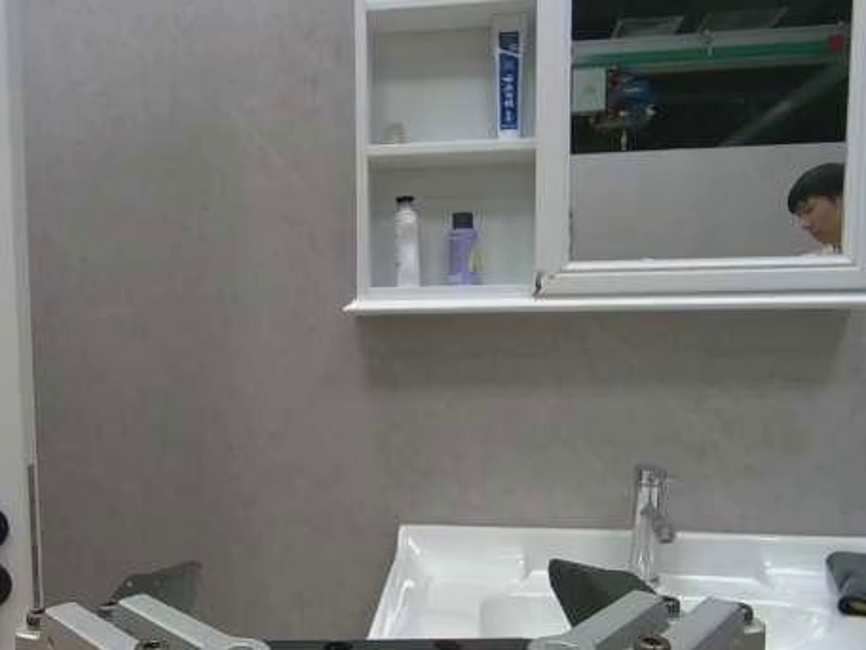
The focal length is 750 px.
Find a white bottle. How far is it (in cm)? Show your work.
Location: (403, 221)
Edges: (405, 196), (408, 285)
Apparent size = √((408 - 405)² + (285 - 196)²) = 89 px
Real size ≈ 14.5 cm
Distance = focal length × real size / apparent size = 750 × 14.5 / 89 = 122.2 cm
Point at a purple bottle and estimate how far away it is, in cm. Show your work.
Location: (462, 240)
Edges: (465, 213), (465, 284)
Apparent size = 284 - 213 = 71 px
Real size ≈ 11.4 cm
Distance = focal length × real size / apparent size = 750 × 11.4 / 71 = 120.4 cm
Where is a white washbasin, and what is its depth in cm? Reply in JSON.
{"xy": [462, 582], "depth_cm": 122.0}
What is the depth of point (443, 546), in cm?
128.3
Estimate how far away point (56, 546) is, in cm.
144.8
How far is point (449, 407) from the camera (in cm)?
129.4
